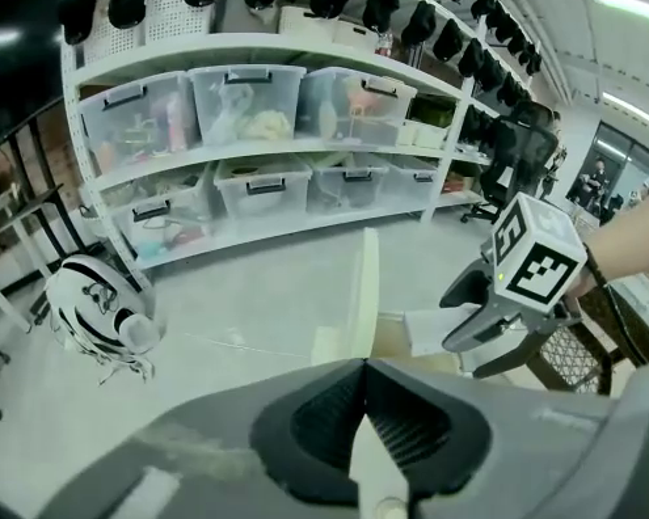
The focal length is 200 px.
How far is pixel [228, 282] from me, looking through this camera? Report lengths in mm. Estimated at 987 mm.
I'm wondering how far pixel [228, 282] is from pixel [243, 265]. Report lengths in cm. Estimated: 13.2 cm.
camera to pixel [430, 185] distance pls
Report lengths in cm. Pixel [430, 185] sits about 120.9 cm away.
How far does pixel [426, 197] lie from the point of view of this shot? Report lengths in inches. Maybe 51.7 in.
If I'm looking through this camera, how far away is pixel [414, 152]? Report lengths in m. Close to 1.049 m.
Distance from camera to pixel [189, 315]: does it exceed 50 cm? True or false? True
